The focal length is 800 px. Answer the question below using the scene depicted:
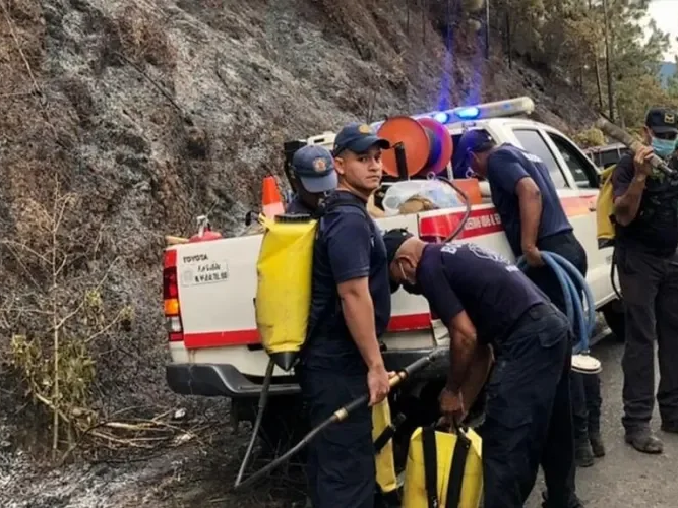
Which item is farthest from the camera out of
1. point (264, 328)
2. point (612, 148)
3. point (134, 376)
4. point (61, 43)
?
point (612, 148)

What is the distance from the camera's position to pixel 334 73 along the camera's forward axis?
13.5 meters

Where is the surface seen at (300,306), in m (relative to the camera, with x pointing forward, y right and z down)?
(3.30, -0.16, 0.22)

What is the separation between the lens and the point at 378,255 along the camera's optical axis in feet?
11.1

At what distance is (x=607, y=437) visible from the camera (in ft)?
16.3

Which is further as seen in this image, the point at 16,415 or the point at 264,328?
the point at 16,415

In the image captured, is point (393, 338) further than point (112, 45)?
No

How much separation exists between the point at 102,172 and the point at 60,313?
6.03ft

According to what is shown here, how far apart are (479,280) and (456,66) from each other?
56.7 ft

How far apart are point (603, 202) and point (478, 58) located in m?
17.2

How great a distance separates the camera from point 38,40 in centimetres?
746

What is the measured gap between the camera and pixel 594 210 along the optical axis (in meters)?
6.08

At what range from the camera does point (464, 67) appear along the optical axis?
2021 cm

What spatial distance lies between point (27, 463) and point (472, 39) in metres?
19.2

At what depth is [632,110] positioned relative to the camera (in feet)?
111

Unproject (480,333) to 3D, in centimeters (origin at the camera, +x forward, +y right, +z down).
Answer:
(339, 60, 34)

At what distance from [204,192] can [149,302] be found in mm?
2022

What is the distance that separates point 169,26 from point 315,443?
8313 mm

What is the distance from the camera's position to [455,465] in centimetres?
336

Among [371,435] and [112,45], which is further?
[112,45]

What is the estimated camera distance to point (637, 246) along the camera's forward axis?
483 centimetres

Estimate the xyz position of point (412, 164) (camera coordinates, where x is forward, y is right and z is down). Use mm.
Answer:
(4919, 450, -553)

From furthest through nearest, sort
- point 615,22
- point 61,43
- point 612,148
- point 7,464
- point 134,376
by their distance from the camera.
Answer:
1. point 615,22
2. point 612,148
3. point 61,43
4. point 134,376
5. point 7,464
